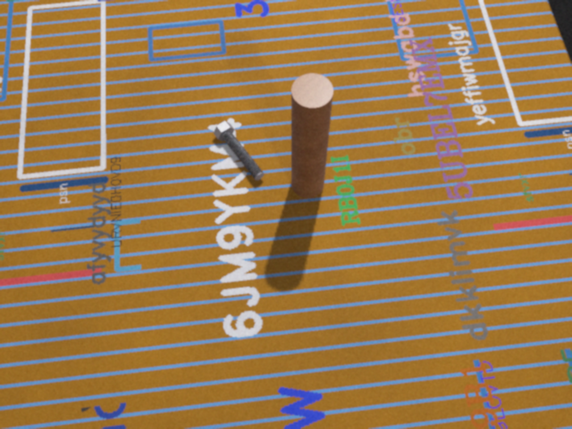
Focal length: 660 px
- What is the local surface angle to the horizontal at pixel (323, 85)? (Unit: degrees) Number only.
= 0
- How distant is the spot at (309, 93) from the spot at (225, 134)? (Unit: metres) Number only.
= 0.091
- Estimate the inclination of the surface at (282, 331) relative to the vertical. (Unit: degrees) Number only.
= 90
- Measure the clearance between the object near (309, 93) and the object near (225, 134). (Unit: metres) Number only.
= 0.014
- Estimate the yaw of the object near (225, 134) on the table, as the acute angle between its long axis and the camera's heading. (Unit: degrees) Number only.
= 35
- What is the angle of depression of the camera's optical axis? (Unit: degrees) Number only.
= 65
